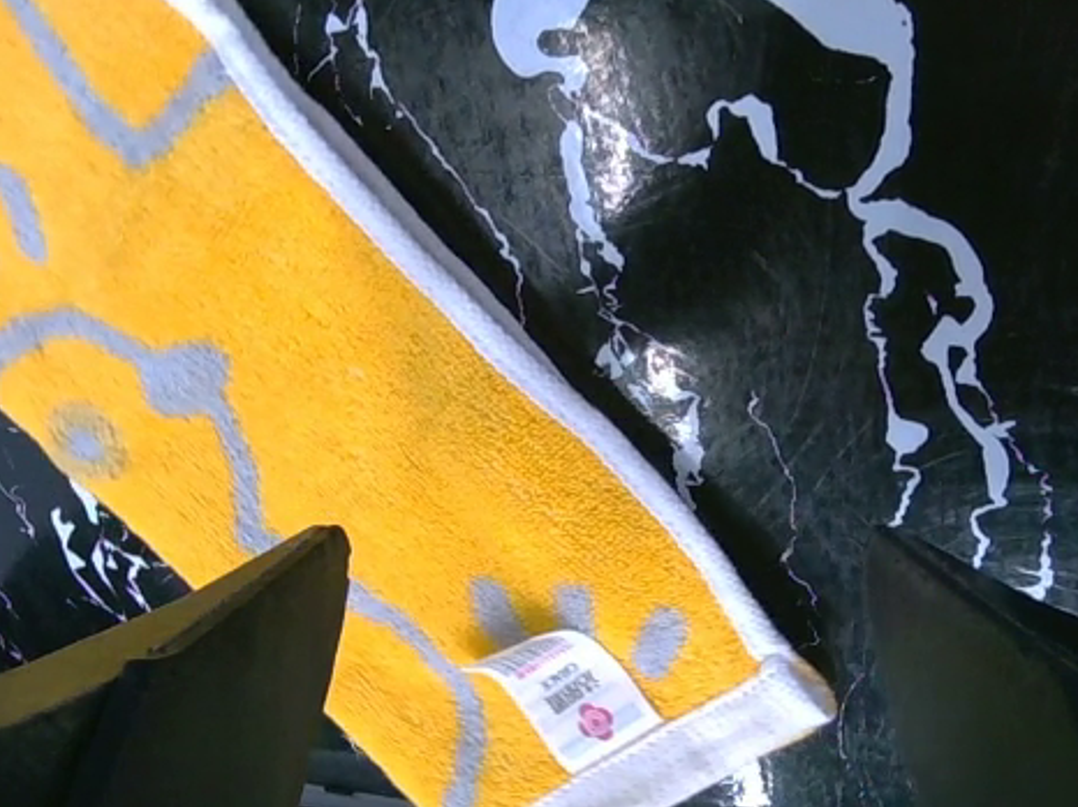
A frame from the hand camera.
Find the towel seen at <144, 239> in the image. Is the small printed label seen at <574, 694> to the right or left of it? right
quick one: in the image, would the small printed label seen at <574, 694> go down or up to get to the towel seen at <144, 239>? up
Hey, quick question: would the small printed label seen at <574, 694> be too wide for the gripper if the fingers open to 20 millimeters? yes
